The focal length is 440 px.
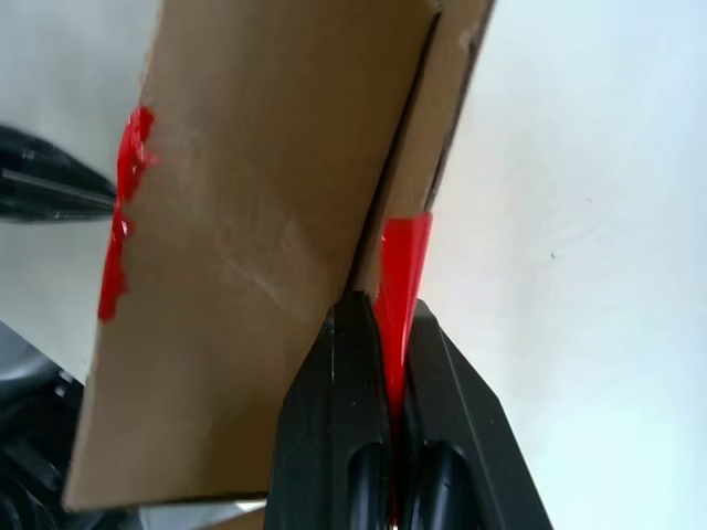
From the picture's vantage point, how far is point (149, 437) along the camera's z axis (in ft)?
0.314

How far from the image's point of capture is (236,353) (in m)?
0.113

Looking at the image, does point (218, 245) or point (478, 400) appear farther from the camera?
point (218, 245)

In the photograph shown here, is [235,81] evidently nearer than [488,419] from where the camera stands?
No

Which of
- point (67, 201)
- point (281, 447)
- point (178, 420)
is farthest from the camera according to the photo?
point (67, 201)

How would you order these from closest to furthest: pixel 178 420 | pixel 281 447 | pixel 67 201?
pixel 281 447 → pixel 178 420 → pixel 67 201

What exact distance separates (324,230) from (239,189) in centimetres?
2.8

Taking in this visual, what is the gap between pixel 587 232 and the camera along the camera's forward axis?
6.41 inches

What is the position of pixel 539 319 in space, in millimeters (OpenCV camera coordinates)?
(76, 23, 171)

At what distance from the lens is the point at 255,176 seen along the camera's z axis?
0.388 ft

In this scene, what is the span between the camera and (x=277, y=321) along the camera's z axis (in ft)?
0.398

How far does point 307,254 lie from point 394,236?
0.059 meters

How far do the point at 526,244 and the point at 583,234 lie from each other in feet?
0.068

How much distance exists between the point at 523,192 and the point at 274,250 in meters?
0.100

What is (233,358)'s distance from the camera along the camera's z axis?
0.112 m

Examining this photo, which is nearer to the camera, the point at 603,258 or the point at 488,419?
the point at 488,419

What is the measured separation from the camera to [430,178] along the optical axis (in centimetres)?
7.2

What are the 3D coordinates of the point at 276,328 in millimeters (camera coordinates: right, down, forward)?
(-19, 18, 121)

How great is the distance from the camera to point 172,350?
4.01 inches

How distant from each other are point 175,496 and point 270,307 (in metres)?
0.050

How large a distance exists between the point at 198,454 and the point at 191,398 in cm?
1.3

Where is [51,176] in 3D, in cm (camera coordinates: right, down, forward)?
(-9.5, -2.8, 14.1)

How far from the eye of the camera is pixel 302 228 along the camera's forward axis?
126mm
